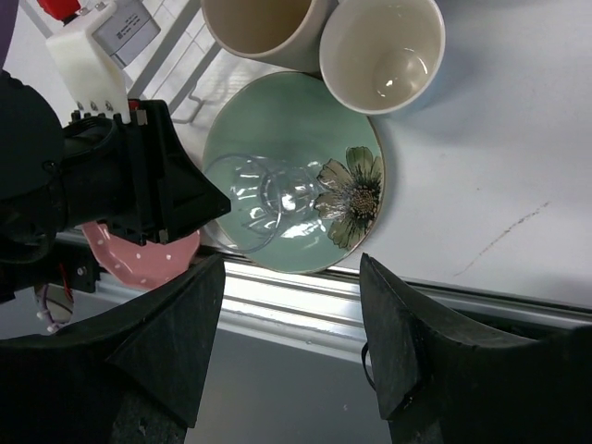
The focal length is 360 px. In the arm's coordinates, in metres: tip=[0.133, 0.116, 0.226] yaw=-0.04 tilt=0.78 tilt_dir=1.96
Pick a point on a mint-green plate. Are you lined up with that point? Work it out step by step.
Mint-green plate: at (284, 116)
Going straight down, the gripper lands at: (382, 203)
Error right in the image ≈ -0.103 m
Error up in the image ≈ 0.082 m
Image right, in the arm's axes = (cos(yaw), sin(yaw)) = (cos(-0.04), sin(-0.04)) = (0.999, -0.040)
Image up, in the arm's axes = (-sin(yaw), cos(yaw)) = (0.040, 0.999)
Move = error right × image right + error up × image up = -0.103 × (0.999, -0.040) + 0.082 × (0.040, 0.999) = (-0.100, 0.086) m
New position = tip + move = (0.133, 0.116) + (-0.100, 0.086) = (0.033, 0.202) m
Length of the move = √((-0.100)² + 0.086²) = 0.132 m
Lined up (within 0.02 m)? 0.132 ≥ 0.02, so no
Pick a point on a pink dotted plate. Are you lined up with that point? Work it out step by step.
Pink dotted plate: at (142, 267)
Going straight down, the gripper lands at: (382, 203)
Error right in the image ≈ -0.304 m
Error up in the image ≈ -0.100 m
Image right, in the arm's axes = (cos(yaw), sin(yaw)) = (cos(-0.04), sin(-0.04)) = (0.999, -0.040)
Image up, in the arm's axes = (-sin(yaw), cos(yaw)) = (0.040, 0.999)
Move = error right × image right + error up × image up = -0.304 × (0.999, -0.040) + (-0.100) × (0.040, 0.999) = (-0.308, -0.088) m
New position = tip + move = (0.133, 0.116) + (-0.308, -0.088) = (-0.175, 0.028) m
Length of the move = √((-0.308)² + (-0.088)²) = 0.320 m
Lined up (within 0.02 m)? 0.320 ≥ 0.02, so no
